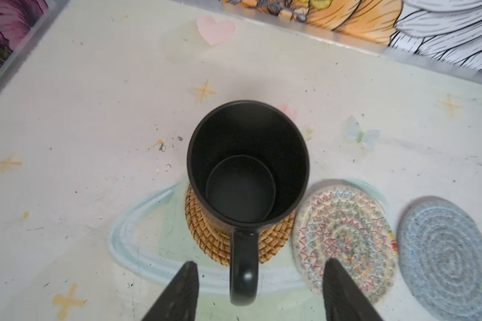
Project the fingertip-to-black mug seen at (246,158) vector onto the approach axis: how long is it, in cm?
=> Around 15.8 cm to go.
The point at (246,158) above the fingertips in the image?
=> Yes.
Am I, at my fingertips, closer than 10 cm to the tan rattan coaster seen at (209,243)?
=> no
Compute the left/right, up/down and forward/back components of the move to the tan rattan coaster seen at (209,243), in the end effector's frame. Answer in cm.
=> Shift 4.7 cm left, 9.7 cm down and 10.1 cm forward.
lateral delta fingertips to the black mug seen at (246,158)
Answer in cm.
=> It's 1.3 cm left.
